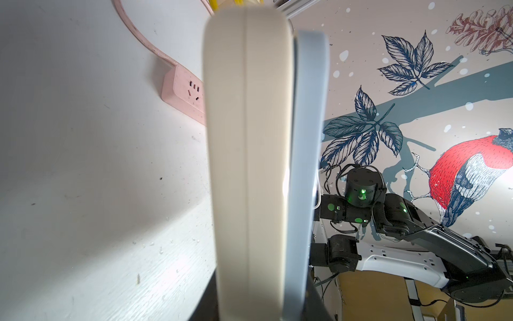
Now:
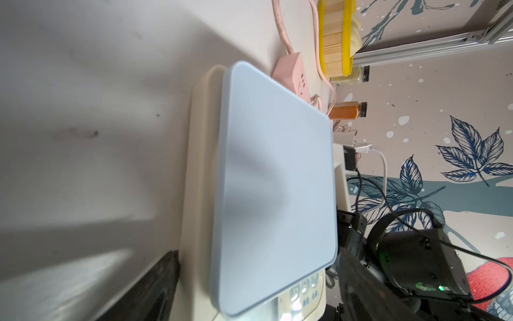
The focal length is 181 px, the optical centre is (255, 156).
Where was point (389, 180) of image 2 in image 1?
[347, 116]
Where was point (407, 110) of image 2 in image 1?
[345, 44]
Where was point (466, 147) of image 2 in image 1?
[402, 60]
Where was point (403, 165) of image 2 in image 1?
[355, 98]
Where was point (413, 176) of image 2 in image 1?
[366, 105]
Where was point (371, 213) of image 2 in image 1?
[342, 151]
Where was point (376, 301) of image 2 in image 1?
on the gripper
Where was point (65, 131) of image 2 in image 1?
out of view
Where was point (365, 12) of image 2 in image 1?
out of view
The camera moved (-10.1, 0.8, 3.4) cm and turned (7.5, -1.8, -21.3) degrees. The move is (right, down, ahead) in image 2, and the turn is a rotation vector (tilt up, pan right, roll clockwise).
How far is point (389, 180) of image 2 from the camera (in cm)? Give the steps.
Match in image 1: (347, 116)
Lens distortion: small
With the camera's turn undone = (347, 116) rotated by (-7.5, 1.8, 21.3) degrees = (357, 177)
Parallax in x = 357 - 389 = -32 px
Pixels from centre = 357 - 255 = 102 px
Depth = (focal length * move right - pixels from centre * move ahead) / parallax = (181 * (-10.1) - 102 * 3.4) / (-32) = (-1828.1 - 346.8) / (-32) = -2174.9 / (-32) = 68.0 cm
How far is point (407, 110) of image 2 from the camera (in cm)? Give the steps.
Match in image 1: (345, 44)
Lens distortion: small, but non-square pixels can throw off triangulation
Depth by eye ≈ 65.6 cm
